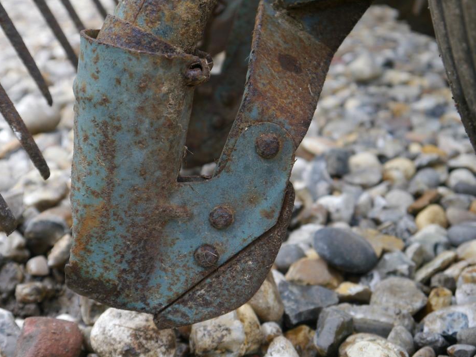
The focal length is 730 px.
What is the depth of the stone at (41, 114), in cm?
82.9
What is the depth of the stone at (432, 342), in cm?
47.0
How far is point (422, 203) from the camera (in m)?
0.629
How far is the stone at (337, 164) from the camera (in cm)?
89.5
